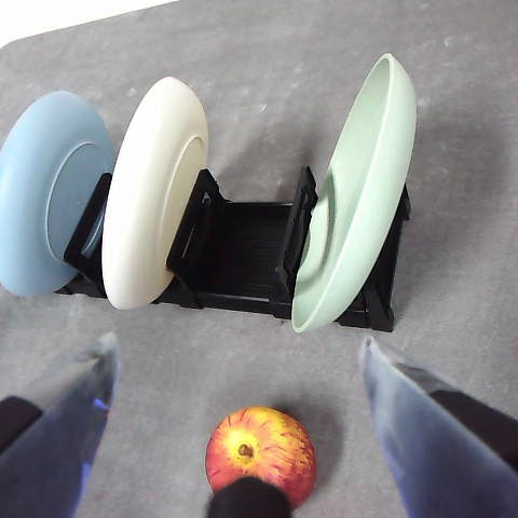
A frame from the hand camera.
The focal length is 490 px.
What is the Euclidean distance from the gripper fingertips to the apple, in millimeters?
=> Around 208 millimetres
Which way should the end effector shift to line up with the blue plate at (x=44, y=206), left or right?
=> Left
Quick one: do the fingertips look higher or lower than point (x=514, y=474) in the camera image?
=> Higher
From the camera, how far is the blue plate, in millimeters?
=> Around 416 millimetres
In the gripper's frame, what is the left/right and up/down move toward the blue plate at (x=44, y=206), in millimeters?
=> 167 millimetres to the left, 38 millimetres down
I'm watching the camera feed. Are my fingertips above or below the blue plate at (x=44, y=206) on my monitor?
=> Below
